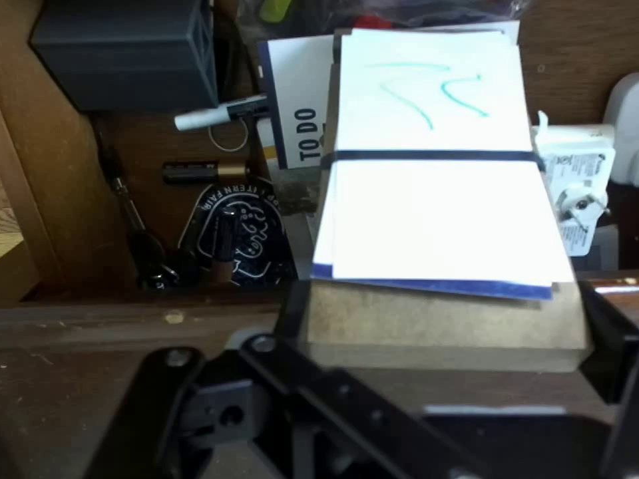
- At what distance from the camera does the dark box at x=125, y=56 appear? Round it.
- 23 cm
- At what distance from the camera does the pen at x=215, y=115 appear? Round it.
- 26 cm
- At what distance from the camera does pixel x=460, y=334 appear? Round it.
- 14 cm
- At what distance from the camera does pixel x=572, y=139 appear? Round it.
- 24 cm
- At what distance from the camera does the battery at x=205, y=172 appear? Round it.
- 28 cm
